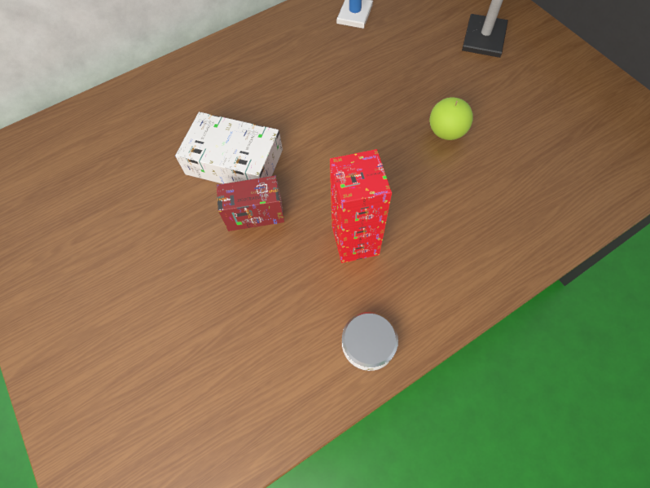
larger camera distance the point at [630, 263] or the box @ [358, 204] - the point at [630, 263]
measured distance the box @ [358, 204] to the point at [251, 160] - 27.9 cm
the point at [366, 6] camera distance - 101.4 cm
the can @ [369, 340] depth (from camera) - 66.6 cm
